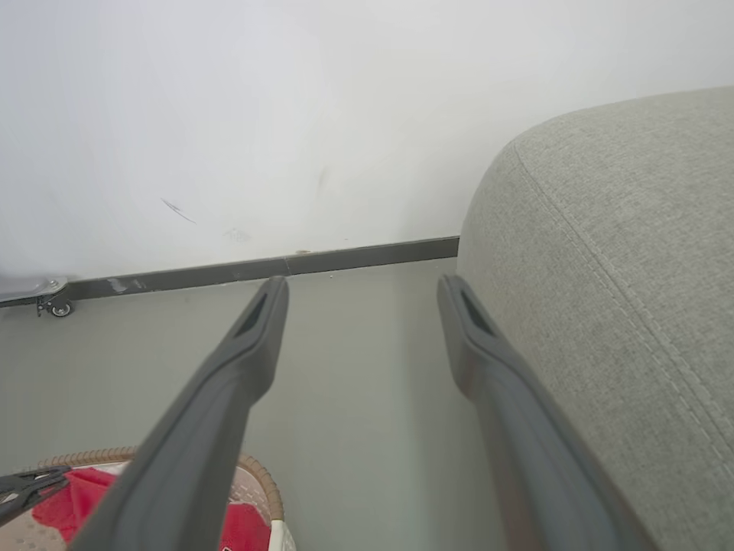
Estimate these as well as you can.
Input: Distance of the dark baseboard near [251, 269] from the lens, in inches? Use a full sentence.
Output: The dark baseboard near [251, 269] sits 29.6 in from the camera.
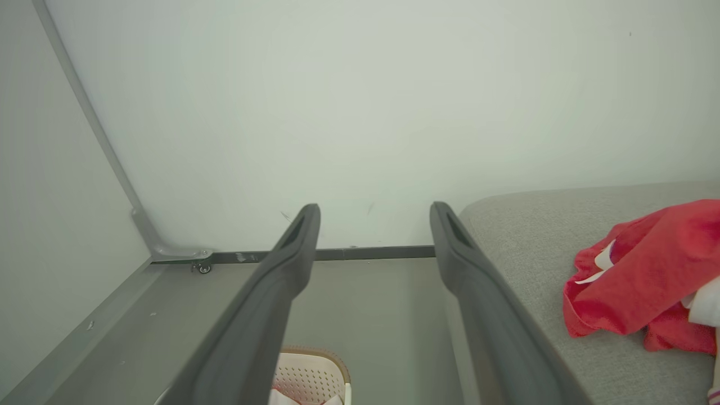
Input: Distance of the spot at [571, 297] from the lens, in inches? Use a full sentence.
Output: The spot at [571, 297] sits 11.1 in from the camera.
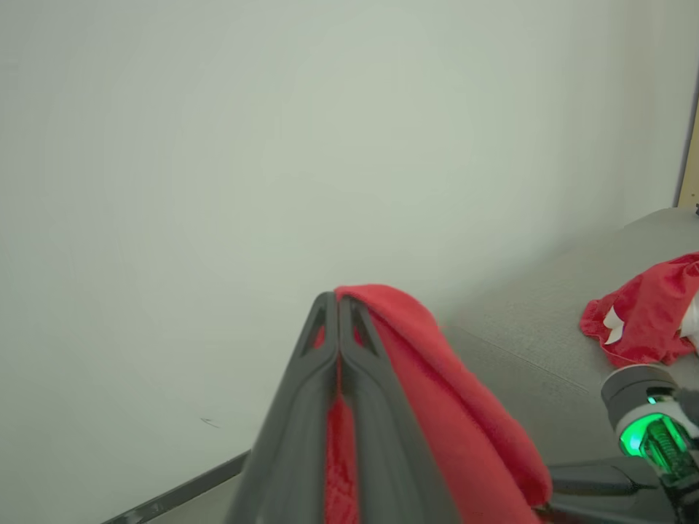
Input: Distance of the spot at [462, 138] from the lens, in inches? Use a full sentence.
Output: The spot at [462, 138] sits 36.5 in from the camera.
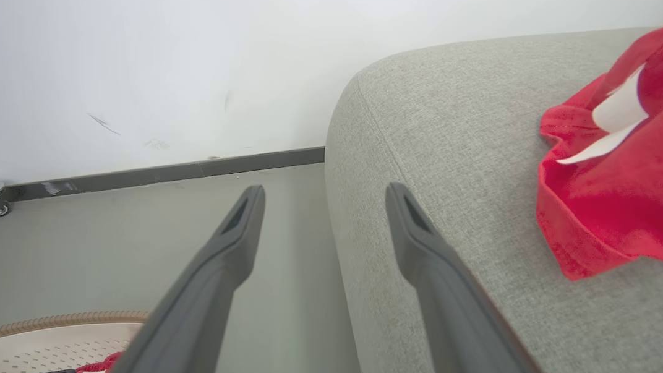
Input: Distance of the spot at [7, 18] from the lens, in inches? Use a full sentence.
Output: The spot at [7, 18] sits 18.5 in from the camera.
